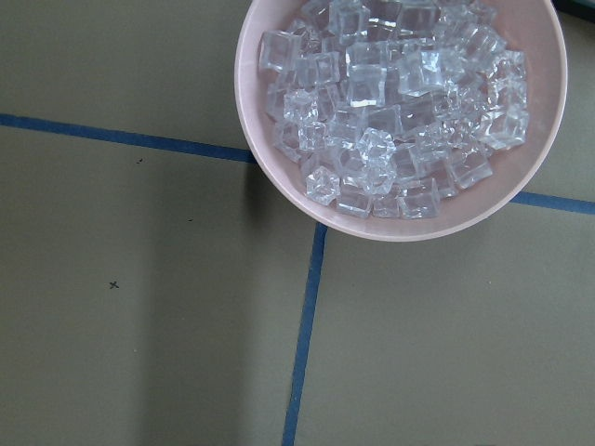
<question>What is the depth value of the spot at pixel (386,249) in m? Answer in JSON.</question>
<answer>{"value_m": 0.366}</answer>
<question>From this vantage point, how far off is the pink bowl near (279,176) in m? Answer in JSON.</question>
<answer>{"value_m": 0.288}</answer>
